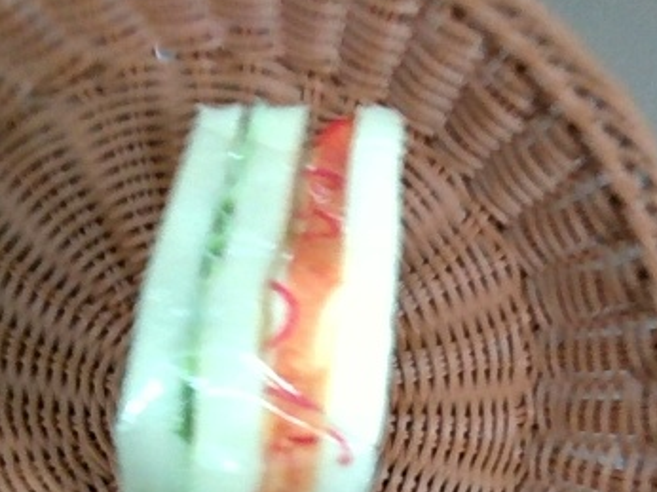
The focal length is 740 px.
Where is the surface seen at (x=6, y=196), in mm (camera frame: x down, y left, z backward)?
(-15, 100, -233)

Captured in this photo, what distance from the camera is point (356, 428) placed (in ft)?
0.41

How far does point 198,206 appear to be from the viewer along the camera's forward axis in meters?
0.14

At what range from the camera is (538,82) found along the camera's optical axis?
0.20 metres

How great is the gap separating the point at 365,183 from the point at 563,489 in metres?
0.14

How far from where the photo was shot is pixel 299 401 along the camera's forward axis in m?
0.12

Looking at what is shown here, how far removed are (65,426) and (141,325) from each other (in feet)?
0.41

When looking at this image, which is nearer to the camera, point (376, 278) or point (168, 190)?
point (376, 278)

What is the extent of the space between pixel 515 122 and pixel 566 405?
3.60 inches

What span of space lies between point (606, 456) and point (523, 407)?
33 mm

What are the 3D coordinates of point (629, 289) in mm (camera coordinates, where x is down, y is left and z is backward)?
(12, -84, -205)

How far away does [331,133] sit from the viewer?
152 mm

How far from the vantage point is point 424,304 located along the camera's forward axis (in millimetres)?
234

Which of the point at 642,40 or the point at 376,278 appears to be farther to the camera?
the point at 642,40

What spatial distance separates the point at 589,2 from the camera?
0.844 ft

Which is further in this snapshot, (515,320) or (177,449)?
(515,320)

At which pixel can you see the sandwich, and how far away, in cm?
[264,426], 12.0 cm

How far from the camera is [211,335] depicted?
0.414 ft
